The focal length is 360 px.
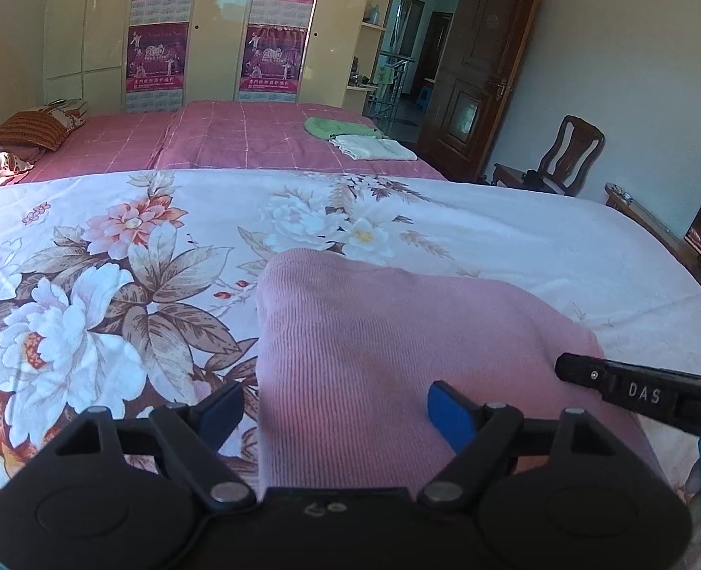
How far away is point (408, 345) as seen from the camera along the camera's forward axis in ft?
0.57

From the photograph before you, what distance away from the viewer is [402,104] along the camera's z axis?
435.5 cm

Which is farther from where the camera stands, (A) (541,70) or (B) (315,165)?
(A) (541,70)

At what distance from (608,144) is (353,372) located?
2.52 metres

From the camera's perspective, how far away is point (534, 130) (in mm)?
2357

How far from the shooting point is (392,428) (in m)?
0.13

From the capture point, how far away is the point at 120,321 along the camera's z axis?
19.9 cm

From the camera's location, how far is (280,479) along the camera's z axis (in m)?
0.11

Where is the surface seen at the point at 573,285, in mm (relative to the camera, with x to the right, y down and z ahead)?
(252, -2, 353)

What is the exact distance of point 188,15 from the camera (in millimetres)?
1585

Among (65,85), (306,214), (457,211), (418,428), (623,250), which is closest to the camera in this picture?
(418,428)

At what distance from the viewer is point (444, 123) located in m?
3.10

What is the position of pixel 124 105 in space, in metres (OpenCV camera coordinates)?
(-1.431, -1.176, 1.787)

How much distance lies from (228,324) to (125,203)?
7.62 inches

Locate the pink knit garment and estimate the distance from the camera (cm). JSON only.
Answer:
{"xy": [396, 357], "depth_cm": 16.5}

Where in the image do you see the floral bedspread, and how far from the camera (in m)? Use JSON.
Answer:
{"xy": [104, 274], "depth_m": 0.225}

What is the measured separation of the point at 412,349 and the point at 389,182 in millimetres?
309

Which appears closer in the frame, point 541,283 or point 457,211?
point 541,283

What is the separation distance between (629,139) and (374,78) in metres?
2.08
